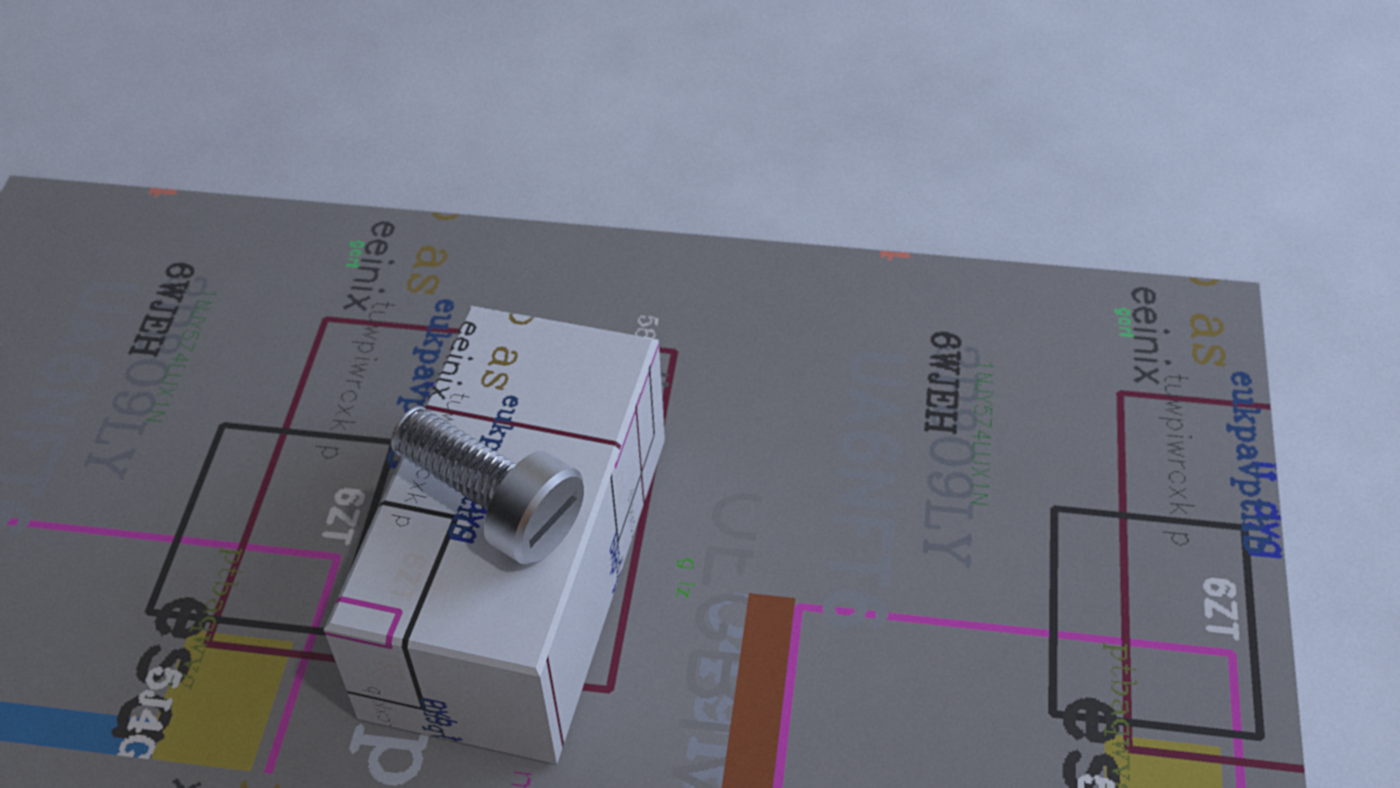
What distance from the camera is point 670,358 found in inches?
11.72

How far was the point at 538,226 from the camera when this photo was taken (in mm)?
319

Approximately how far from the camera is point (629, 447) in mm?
258

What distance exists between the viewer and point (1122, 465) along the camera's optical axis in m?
0.281

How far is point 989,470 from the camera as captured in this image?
28.1 centimetres

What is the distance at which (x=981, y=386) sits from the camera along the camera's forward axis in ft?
0.959

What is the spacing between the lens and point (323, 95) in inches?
15.37

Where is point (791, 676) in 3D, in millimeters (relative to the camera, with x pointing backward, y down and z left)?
(-258, 43, -14)

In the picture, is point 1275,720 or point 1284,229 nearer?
point 1275,720

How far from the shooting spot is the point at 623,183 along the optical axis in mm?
370

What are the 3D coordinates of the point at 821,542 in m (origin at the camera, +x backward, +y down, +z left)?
(-0.273, 0.024, -0.020)

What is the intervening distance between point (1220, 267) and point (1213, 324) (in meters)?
0.056

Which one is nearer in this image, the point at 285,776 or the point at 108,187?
the point at 285,776

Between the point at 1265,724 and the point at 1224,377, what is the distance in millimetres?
67

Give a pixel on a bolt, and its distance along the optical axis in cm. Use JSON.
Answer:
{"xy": [507, 490], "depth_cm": 22.8}

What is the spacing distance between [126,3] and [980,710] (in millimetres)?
283

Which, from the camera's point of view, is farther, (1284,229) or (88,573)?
(1284,229)

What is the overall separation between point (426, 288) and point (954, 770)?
13.1cm
